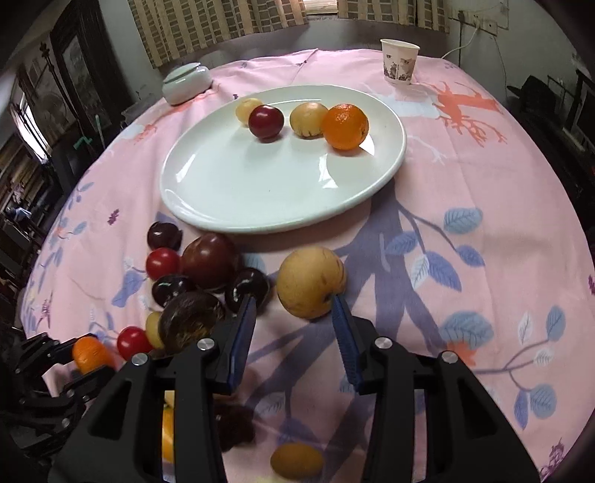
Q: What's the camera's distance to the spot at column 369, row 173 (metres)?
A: 0.181
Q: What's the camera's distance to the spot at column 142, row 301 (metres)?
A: 0.162
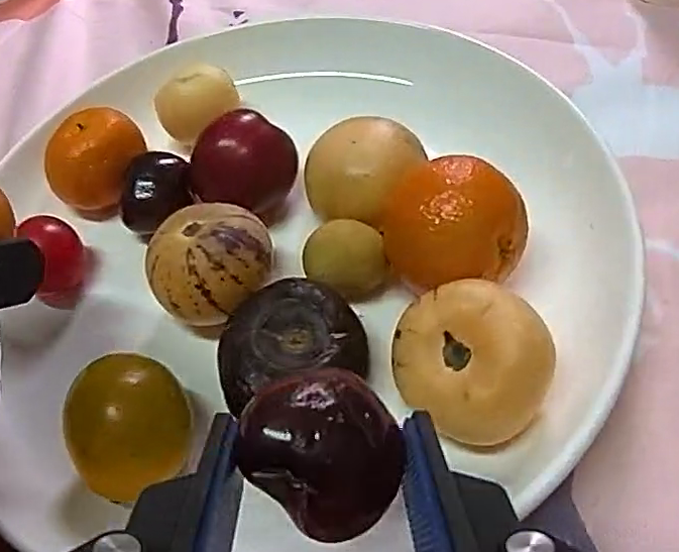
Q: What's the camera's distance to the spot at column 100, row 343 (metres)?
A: 0.213
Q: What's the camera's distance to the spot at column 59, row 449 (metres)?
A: 0.185
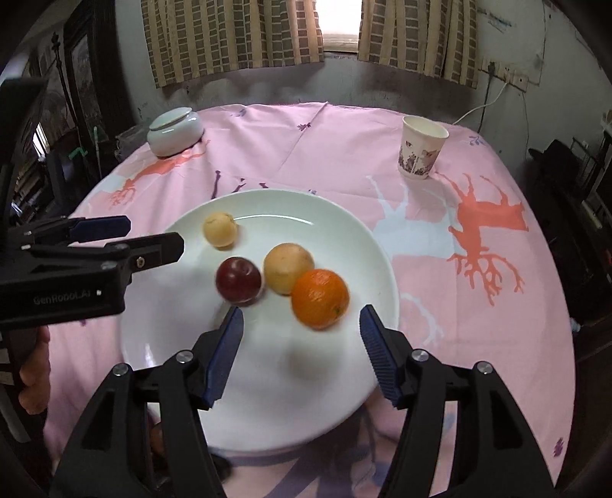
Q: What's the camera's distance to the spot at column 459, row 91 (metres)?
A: 0.650
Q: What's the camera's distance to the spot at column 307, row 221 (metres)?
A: 0.250
